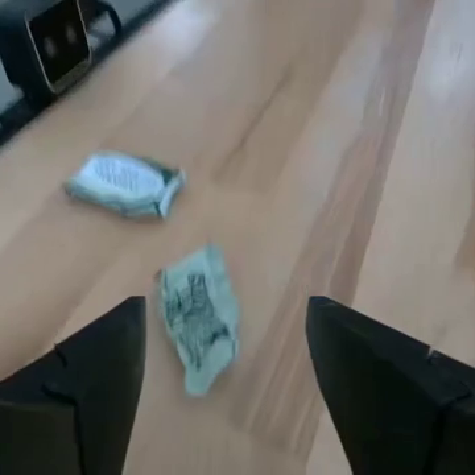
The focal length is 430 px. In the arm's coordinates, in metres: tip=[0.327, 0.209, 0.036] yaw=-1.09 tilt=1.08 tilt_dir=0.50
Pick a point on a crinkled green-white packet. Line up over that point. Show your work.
Crinkled green-white packet: pixel (198, 304)
Going straight down, the gripper lands at: (220, 385)
Gap right in the image ≈ -0.007 m
Gap up in the image ≈ 0.026 m
Image right, in the arm's axes = (cos(yaw), sin(yaw)) = (cos(-1.09), sin(-1.09)) = (0.462, -0.887)
Image up, in the arm's axes = (-sin(yaw), cos(yaw)) = (0.887, 0.462)
Move = gap right × image right + gap up × image up = -0.007 × (0.462, -0.887) + 0.026 × (0.887, 0.462) = (0.020, 0.018) m
Goal = tip + move = (0.327, 0.209) + (0.020, 0.018) = (0.347, 0.227) m
Distance to move = √(0.020² + 0.018²) = 0.027 m
Lined up before moving (within 0.02 m)? 0.027 ≥ 0.02, so no
